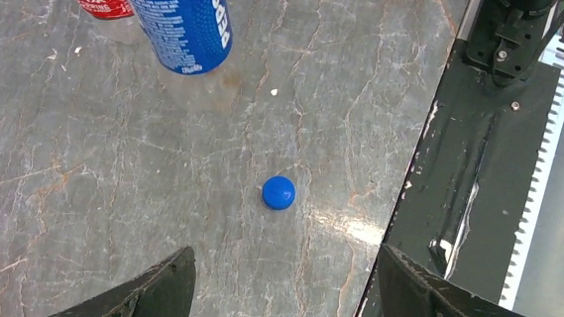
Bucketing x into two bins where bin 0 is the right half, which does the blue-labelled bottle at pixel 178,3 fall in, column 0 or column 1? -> Column 1.
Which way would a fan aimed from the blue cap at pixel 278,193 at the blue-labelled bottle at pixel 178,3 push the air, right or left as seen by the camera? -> Left.
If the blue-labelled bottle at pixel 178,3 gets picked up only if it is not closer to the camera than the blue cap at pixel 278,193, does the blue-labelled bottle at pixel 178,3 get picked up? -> No.
